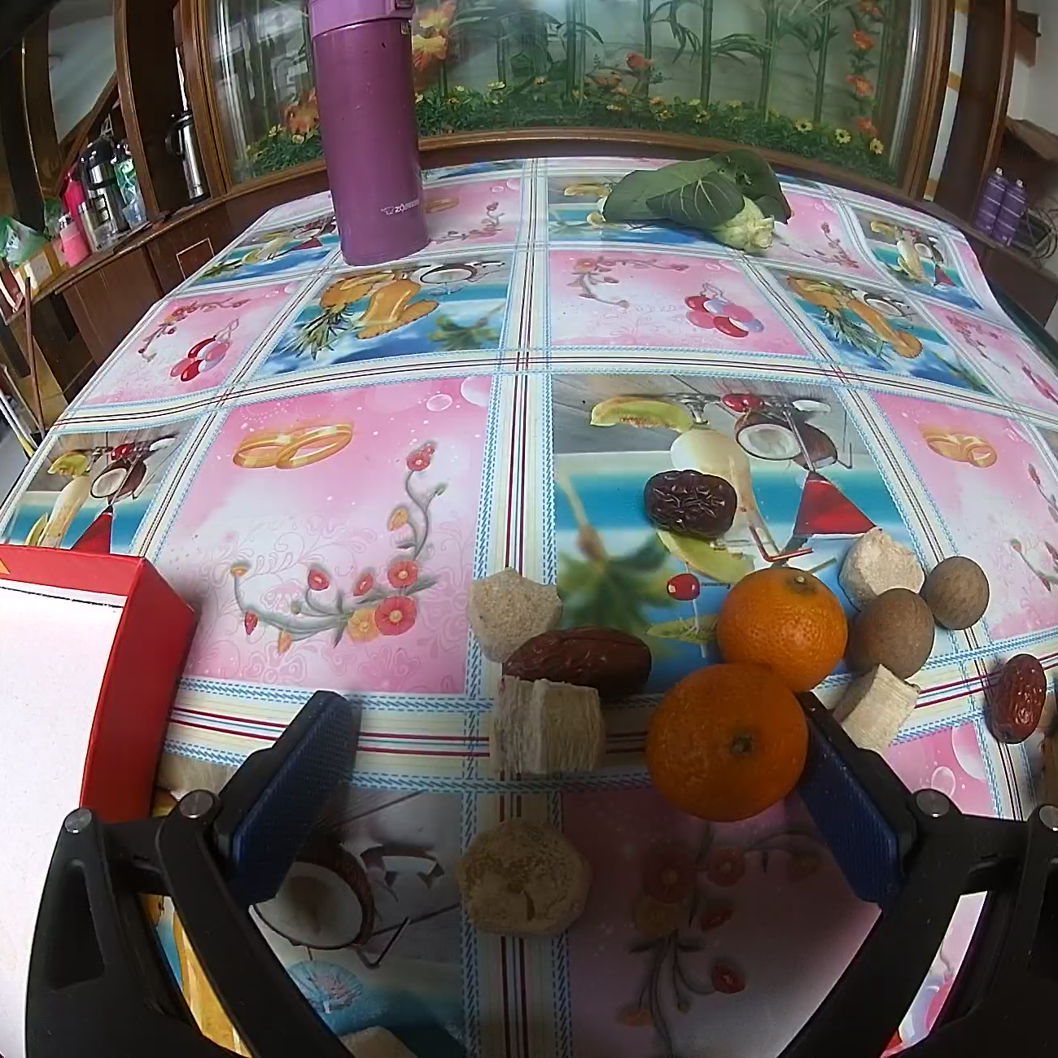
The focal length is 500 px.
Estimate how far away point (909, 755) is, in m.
0.104
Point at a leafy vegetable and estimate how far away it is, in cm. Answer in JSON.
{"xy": [702, 200], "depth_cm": 28.2}
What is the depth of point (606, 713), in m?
0.115
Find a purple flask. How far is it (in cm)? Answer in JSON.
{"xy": [373, 139], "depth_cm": 21.2}
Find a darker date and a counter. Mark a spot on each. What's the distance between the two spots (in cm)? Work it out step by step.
Darker date: at (690, 503), depth ≈ 13.7 cm
Counter: at (377, 522), depth ≈ 14.9 cm
Difference across the image ≈ 9.3 cm
Depth difference = 14.9 − 13.7 = 1.2 cm
Straight-line distance = √(difference across the image² + depth difference²) = √(9.3² + 1.2²) = 9.4 cm
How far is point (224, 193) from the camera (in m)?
0.810
